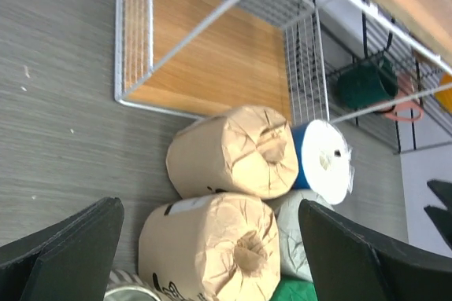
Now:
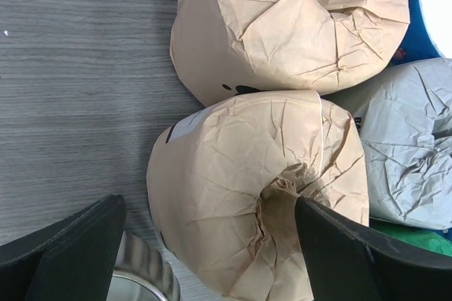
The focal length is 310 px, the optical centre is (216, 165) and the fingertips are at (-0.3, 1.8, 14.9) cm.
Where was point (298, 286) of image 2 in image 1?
[251, 297]
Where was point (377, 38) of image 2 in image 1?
[285, 177]
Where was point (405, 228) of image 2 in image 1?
[297, 278]
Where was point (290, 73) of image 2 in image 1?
[249, 186]
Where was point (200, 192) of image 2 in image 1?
[207, 237]
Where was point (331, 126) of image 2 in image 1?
[265, 215]
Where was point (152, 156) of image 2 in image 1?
[146, 224]
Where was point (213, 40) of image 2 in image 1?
[212, 165]
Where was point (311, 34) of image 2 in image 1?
[259, 171]
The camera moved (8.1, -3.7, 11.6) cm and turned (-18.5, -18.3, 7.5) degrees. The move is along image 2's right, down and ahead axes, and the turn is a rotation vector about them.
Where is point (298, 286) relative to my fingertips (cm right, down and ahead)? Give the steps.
In image 1: (251, 297)
Lens distortion: small
Corrected for the turn = (251, 297) rotated by (18.5, 18.3, -7.5) degrees = (363, 184)
Disparity in y = 184 - 286 = -102 px
Pixels from centre = 184 - 165 = 19 px
Depth = (focal length * move down - pixels from centre * move ahead) / disparity = (310 * (-3.7) - 19 * 11.6) / (-102) = (-1147 - 220.4) / (-102) = -1367.4 / (-102) = 13.4 cm
Right of the camera = (x - centre x) * depth / focal length = (298 - 216) * 13.4 / 310 = 3.5 cm
Down from the camera = (y - centre y) * depth / focal length = (286 - 165) * 13.4 / 310 = 5.2 cm
From the fingertips = (right, down, depth) - fingertips = (3.5, 5.2, 13.4) - (-0.3, 1.8, 14.9) = (3.8, 3.4, -1.5) cm
Is that point where the fingertips would close? maybe
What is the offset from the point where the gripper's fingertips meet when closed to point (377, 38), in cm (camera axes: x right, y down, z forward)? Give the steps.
In image 1: (285, 177)
Lens distortion: small
Corrected for the turn = (285, 177) rotated by (18.5, 18.3, -7.5) degrees = (402, 49)
Disparity in x = 402 - 377 = 25 px
Pixels from centre = 402 - 216 = 186 px
Depth = (focal length * move right - pixels from centre * move ahead) / disparity = (310 * 8.1 - 186 * 11.6) / 25 = (2511 - 2157.6) / 25 = 353.4 / 25 = 14.1 cm
Right of the camera = (x - centre x) * depth / focal length = (377 - 216) * 14.1 / 310 = 7.3 cm
Down from the camera = (y - centre y) * depth / focal length = (38 - 165) * 14.1 / 310 = -5.8 cm
From the fingertips = (right, down, depth) - fingertips = (7.3, -5.8, 14.1) - (-0.3, 1.8, 14.9) = (7.6, -7.6, -0.8) cm
Is that point where the fingertips would close? no
